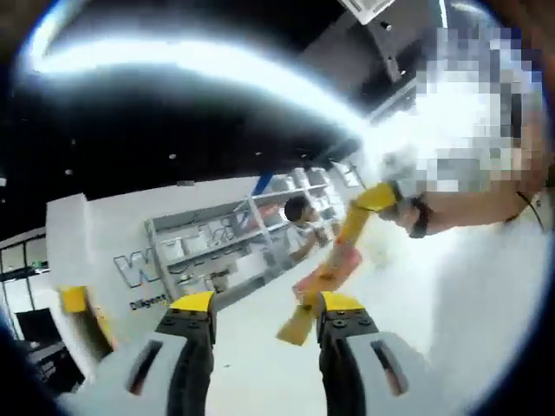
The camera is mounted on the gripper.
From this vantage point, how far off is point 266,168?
4.00m.

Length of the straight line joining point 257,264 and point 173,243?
1.20m.

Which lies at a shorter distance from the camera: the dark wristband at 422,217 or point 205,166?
The dark wristband at 422,217.

